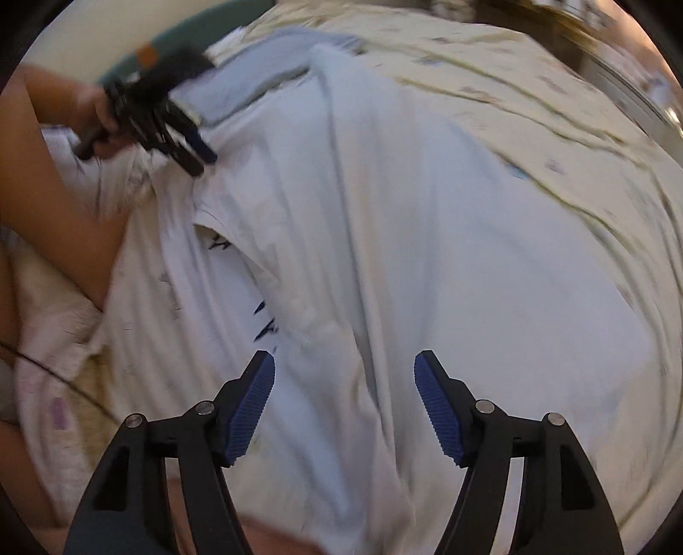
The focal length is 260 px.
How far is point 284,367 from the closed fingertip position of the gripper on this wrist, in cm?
7.3

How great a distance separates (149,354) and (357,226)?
0.754ft

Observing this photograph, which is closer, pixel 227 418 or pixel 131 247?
pixel 227 418

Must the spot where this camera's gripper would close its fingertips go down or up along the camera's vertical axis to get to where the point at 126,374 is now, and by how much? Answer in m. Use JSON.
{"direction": "down", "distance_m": 0.059}

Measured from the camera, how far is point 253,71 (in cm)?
38.0

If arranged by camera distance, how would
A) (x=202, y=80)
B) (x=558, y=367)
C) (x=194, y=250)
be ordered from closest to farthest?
(x=558, y=367)
(x=194, y=250)
(x=202, y=80)

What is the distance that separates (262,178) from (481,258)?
0.22 m

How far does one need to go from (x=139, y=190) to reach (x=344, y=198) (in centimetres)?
25.1

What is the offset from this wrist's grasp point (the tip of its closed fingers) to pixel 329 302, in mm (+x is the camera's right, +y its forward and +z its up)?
(-9, 64, 22)

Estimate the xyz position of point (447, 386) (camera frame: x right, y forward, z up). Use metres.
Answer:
(0.036, 0.079, -0.035)

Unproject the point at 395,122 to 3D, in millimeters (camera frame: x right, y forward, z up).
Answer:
(60, 244, 175)

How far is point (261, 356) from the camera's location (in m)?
0.10

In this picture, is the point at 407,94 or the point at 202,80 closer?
the point at 407,94

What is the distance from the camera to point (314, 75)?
0.31 metres

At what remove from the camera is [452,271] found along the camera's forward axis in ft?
0.62

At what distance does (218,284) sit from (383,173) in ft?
0.59

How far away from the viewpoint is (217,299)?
0.674 ft

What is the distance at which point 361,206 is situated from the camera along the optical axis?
8.56 inches

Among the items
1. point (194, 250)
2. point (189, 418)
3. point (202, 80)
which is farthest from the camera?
point (202, 80)

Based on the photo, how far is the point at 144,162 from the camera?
24.6 centimetres

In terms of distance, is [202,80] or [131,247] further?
[202,80]

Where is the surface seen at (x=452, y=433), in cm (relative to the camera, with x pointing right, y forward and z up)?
(3.3, 6.4, -4.5)

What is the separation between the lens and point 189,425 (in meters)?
0.06

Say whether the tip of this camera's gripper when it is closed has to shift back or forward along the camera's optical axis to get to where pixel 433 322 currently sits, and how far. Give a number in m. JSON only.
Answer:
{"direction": "forward", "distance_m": 0.053}

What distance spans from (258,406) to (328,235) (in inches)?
6.09

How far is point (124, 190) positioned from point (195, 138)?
4.38 inches

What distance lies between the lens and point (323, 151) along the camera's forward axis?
9.66 inches
